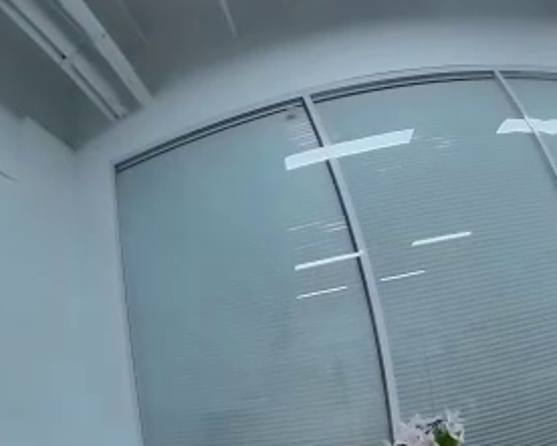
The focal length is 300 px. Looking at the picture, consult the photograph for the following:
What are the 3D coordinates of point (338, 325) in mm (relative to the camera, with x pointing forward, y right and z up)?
(1182, 247, -391)

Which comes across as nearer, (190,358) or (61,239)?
(190,358)

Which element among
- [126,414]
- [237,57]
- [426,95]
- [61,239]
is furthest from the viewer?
[237,57]

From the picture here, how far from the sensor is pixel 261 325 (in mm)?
1198

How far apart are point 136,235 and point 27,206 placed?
0.537 metres

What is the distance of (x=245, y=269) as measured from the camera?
1.301 metres

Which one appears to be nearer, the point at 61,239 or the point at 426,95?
the point at 61,239

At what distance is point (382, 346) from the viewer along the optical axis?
3.670 ft

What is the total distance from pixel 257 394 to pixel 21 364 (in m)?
0.950

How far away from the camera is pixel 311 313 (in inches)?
47.51

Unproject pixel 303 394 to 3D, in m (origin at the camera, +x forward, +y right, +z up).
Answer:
(1.074, 0.126, -0.649)

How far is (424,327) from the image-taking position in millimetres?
1153

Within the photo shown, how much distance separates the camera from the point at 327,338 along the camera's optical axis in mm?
1164

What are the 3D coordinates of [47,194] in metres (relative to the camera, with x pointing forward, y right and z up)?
(1.288, -1.108, 0.220)

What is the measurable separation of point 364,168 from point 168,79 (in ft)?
3.982

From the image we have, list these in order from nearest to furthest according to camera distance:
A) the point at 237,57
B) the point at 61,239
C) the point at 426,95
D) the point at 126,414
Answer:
the point at 126,414
the point at 61,239
the point at 426,95
the point at 237,57

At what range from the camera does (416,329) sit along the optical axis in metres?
1.152

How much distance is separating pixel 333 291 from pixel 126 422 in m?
1.078

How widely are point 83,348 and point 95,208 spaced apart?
2.456 ft

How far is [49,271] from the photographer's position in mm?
1119

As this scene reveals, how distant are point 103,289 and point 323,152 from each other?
4.008ft

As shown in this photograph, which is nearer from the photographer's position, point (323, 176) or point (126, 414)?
point (126, 414)

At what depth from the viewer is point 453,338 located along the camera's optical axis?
44.49 inches
